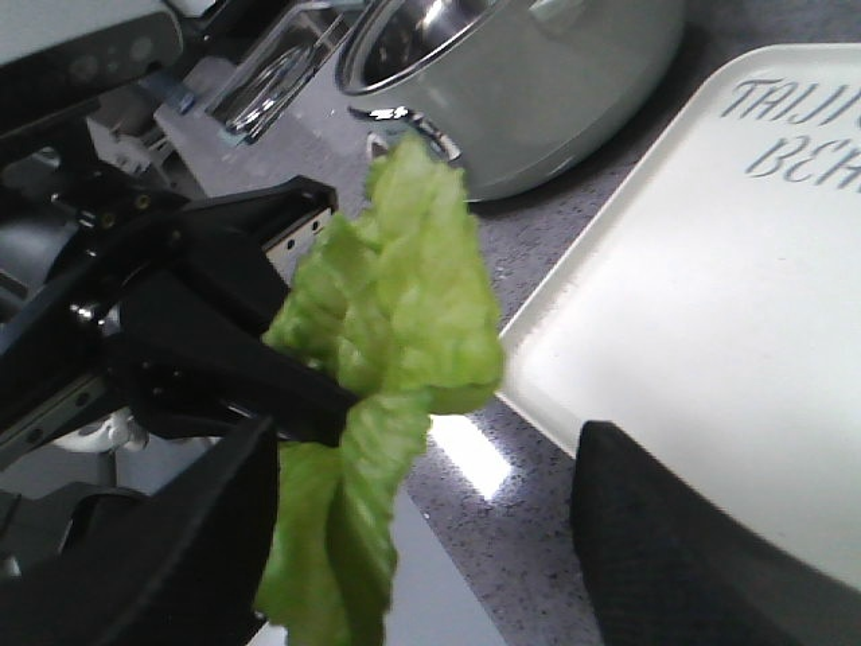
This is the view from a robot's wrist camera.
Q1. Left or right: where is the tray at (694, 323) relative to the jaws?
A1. right

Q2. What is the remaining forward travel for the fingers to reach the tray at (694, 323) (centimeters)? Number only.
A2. 20.3

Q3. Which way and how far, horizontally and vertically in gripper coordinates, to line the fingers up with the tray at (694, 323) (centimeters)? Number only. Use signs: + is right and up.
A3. [13.4, -5.7]

